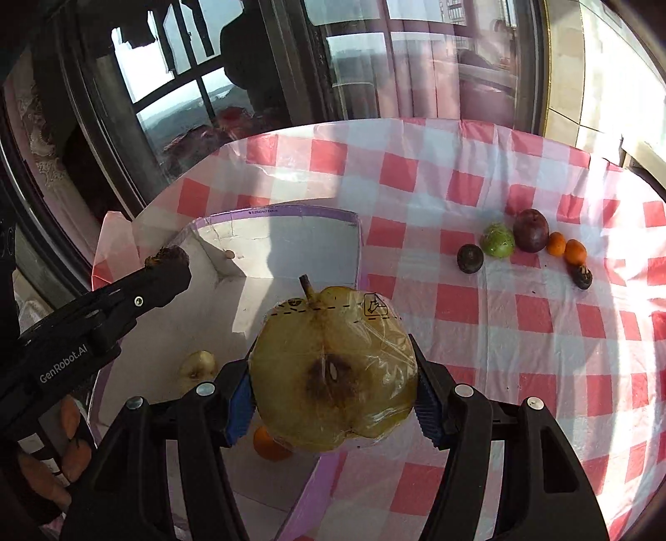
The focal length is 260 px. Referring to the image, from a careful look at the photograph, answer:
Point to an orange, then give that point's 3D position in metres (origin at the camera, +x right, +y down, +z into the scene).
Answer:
[269, 447], at (-0.060, 0.159, 0.197)

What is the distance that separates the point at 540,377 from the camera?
0.20 metres

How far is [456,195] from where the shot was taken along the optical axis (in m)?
0.36

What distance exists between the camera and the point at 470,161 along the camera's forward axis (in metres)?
0.32

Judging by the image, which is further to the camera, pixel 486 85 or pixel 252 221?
pixel 486 85

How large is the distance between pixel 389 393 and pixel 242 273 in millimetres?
347

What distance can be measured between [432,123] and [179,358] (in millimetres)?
485

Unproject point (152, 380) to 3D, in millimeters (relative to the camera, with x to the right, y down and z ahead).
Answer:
(-236, 133, 254)

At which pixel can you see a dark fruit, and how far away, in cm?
(167,254), 13.0 cm

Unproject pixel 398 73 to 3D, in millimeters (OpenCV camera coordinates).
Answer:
(152, -484, 451)

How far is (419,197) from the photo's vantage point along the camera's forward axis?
14.96 inches

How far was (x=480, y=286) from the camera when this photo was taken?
0.990 ft

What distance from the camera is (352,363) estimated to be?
0.262 ft

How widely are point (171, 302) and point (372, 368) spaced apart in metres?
0.32

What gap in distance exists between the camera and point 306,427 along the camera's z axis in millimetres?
74

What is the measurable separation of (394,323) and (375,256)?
11.08 inches

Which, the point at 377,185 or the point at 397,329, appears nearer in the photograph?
the point at 397,329

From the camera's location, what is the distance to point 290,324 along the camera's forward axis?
3.61 inches
